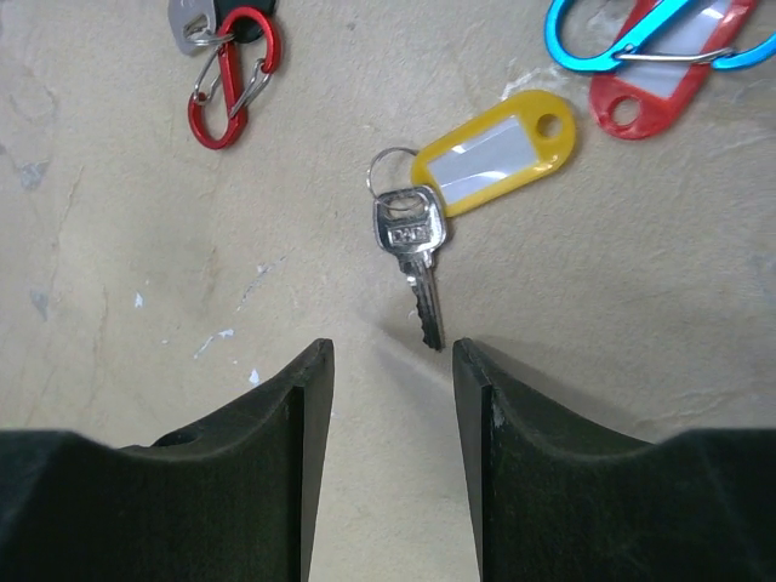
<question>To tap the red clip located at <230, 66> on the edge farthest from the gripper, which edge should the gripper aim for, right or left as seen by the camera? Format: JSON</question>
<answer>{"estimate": "left"}</answer>
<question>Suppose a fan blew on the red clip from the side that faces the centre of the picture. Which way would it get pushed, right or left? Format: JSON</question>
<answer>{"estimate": "left"}</answer>
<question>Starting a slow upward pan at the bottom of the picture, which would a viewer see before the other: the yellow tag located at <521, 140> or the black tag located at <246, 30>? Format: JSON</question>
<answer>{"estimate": "the yellow tag"}</answer>
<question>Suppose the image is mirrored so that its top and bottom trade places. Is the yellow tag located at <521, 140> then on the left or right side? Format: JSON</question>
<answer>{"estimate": "right"}</answer>
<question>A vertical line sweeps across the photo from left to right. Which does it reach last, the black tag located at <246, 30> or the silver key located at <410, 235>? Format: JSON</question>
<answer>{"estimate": "the silver key"}</answer>
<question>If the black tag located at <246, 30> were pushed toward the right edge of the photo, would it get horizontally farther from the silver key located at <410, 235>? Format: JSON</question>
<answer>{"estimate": "no"}</answer>
